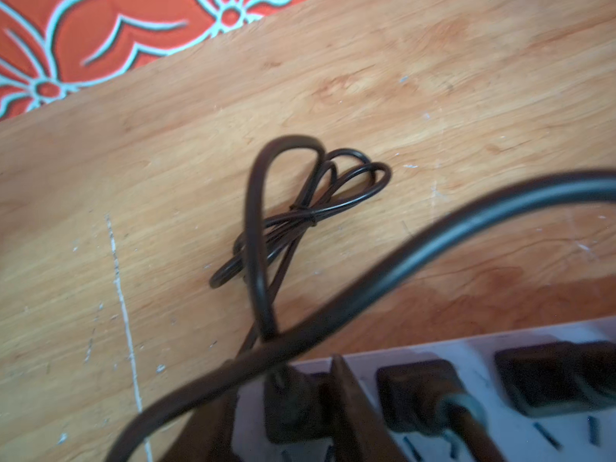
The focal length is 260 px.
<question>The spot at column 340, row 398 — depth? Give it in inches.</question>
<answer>about 3.1 inches</answer>
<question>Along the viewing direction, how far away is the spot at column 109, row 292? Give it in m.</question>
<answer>about 0.140 meters</answer>
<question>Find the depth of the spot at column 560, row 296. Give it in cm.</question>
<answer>about 12.7 centimeters</answer>
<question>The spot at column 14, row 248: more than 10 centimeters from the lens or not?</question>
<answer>yep</answer>
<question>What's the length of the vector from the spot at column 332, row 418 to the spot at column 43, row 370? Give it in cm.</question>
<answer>about 15.2 centimeters</answer>
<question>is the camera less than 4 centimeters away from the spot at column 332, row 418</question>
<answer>nope</answer>
